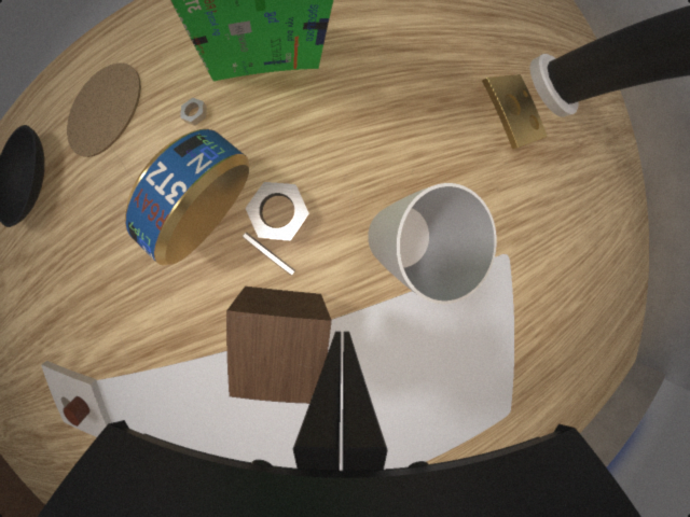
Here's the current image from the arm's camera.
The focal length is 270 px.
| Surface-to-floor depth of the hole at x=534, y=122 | 5 millimeters |
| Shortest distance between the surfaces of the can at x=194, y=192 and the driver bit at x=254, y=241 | 20 millimeters |
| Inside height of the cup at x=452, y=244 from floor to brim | 73 millimeters |
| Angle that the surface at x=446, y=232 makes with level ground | 84° |
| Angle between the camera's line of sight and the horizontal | 77° |
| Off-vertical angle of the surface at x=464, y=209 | 4° |
